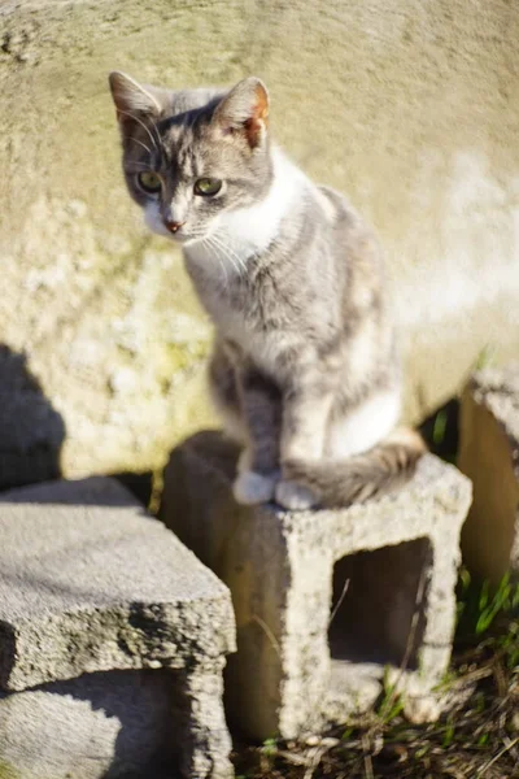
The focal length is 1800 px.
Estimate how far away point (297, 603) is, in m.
1.357
